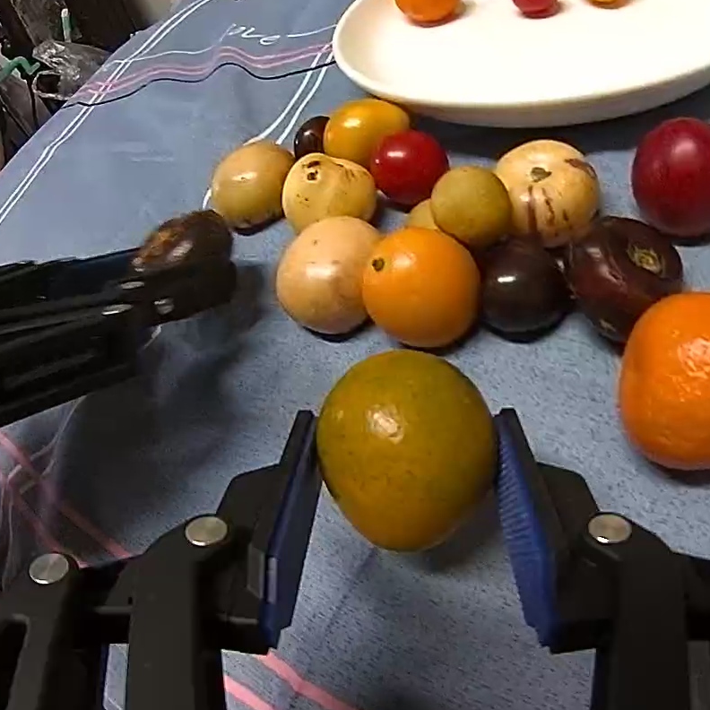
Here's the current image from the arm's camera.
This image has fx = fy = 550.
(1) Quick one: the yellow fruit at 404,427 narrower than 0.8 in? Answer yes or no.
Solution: no
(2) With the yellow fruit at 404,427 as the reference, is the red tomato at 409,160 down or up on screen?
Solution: up
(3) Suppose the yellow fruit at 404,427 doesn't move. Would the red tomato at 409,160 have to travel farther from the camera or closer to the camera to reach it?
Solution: closer
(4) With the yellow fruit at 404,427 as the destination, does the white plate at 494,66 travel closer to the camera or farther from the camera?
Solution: closer
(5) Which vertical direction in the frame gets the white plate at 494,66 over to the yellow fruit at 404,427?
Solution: down
